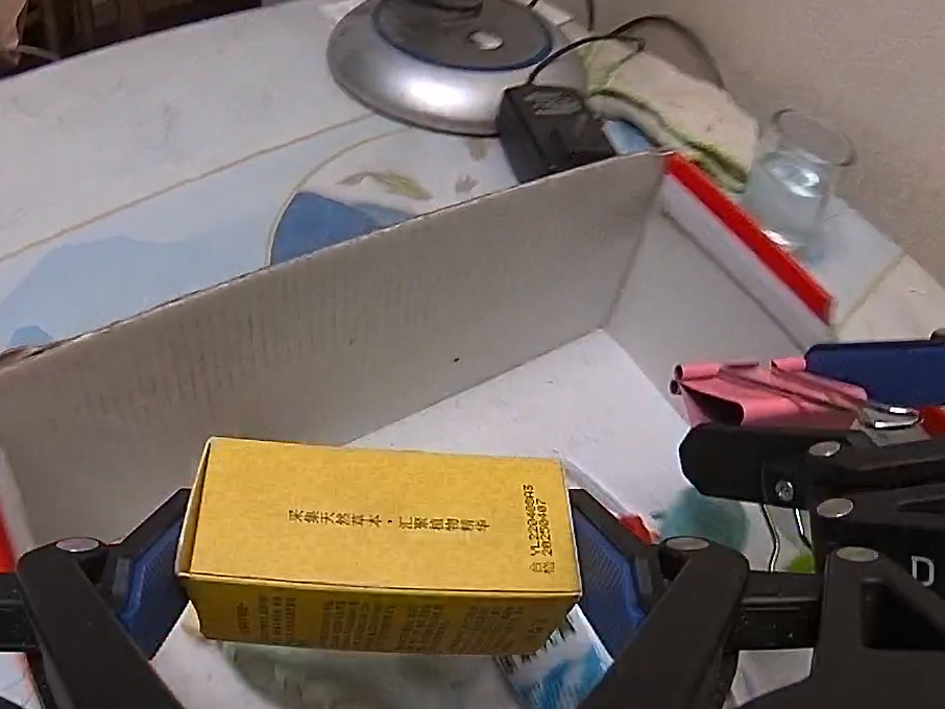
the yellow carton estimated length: 6.7 centimetres
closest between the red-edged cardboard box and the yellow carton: the yellow carton
